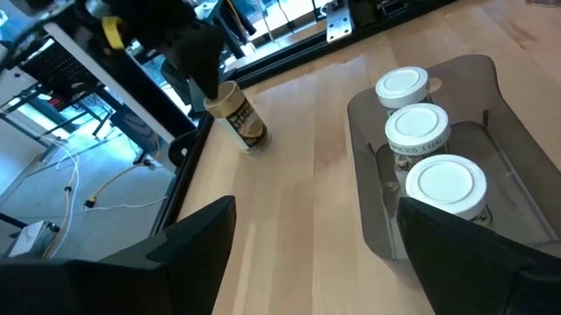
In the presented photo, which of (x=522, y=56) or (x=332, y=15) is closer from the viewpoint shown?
(x=522, y=56)

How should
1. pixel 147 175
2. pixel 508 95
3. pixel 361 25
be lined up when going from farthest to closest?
pixel 147 175 > pixel 361 25 > pixel 508 95

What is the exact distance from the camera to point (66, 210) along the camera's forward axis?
9.420 feet

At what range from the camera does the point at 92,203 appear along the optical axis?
8.820 feet

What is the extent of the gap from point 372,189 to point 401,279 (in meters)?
0.094

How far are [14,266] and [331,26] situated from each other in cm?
65.3

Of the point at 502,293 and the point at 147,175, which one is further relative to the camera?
the point at 147,175

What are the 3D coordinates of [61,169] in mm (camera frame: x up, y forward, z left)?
(-163, 3736, 2888)

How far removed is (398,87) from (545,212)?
0.160 meters

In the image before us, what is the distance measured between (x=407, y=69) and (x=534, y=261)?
0.233 meters

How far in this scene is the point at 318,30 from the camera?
649 millimetres

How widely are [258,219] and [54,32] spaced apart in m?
1.148

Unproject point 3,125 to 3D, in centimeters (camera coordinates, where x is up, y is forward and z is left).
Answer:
(43.7, 393.1, 383.6)

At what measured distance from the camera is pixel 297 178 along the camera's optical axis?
0.396 metres

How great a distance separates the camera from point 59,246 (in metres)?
2.446

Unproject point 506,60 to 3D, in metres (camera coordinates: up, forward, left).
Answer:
(0.122, 0.353, -0.284)

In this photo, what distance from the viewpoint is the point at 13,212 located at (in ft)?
11.572

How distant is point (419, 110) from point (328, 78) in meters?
0.320

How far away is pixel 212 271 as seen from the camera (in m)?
0.083

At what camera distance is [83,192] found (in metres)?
2.938

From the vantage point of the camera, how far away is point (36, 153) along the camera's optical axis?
4.253 m

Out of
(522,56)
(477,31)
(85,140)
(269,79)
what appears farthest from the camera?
(85,140)

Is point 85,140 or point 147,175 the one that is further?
point 85,140
